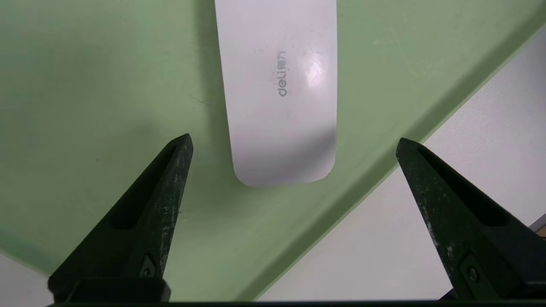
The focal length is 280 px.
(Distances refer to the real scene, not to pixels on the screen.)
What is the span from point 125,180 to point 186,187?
39mm

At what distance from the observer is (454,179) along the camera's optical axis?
91mm

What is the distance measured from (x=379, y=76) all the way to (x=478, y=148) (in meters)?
0.10

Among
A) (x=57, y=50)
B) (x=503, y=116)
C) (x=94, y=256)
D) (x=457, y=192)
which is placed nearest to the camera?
(x=94, y=256)

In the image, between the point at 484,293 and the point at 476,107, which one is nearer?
the point at 484,293

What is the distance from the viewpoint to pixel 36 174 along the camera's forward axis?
17.1 centimetres

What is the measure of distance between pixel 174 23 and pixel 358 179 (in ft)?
0.51

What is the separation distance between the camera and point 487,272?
71 millimetres

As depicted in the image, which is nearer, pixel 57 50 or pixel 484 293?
pixel 484 293

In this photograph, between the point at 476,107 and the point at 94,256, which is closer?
the point at 94,256

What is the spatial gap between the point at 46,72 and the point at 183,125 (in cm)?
8.0

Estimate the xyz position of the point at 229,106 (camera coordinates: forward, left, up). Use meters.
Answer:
(0.142, 0.022, 0.025)

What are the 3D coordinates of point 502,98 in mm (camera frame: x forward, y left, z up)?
(191, -162, 40)

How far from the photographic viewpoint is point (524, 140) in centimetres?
20.3

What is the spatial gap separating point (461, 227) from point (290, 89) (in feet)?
0.31

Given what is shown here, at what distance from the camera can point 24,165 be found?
6.64 inches

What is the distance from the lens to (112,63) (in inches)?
6.21

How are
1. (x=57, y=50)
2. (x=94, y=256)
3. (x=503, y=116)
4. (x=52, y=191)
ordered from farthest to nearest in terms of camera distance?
(x=503, y=116)
(x=52, y=191)
(x=57, y=50)
(x=94, y=256)

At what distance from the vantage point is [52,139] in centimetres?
16.6

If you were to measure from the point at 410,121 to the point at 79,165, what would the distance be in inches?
8.65

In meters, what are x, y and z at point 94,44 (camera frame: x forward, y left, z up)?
(0.154, 0.101, 0.063)

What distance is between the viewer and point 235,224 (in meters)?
0.20

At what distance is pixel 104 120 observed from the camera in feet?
0.55
